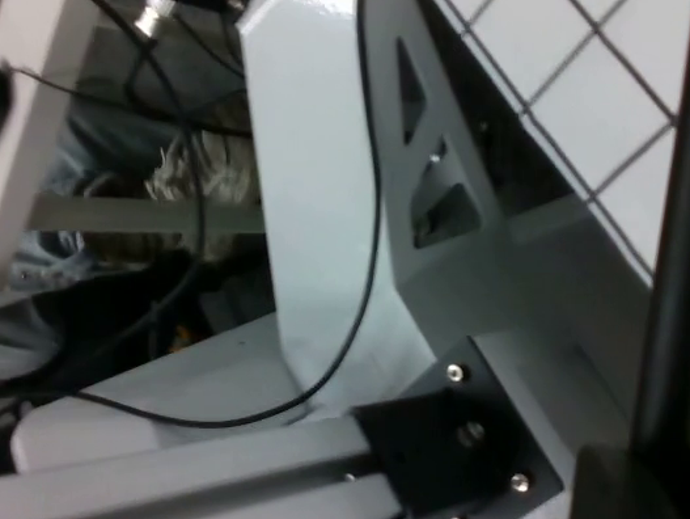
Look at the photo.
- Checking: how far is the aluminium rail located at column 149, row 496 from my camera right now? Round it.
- 22 cm
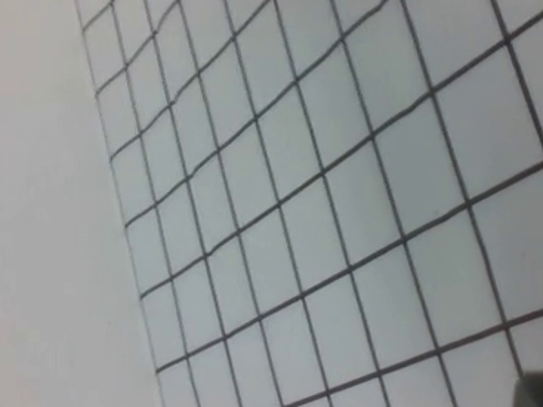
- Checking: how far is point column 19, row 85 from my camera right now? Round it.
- 67 cm
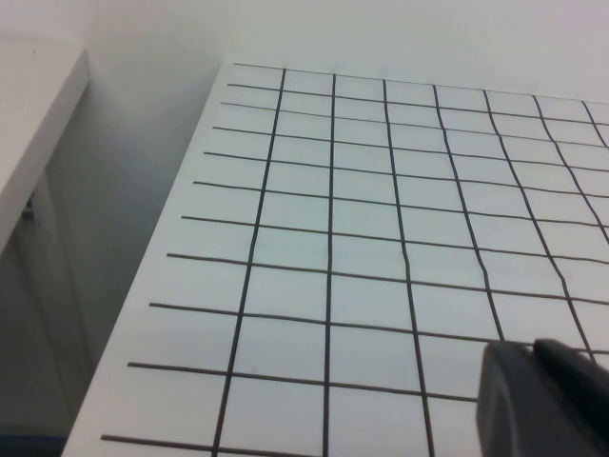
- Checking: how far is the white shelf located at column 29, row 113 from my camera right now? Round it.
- 37 cm
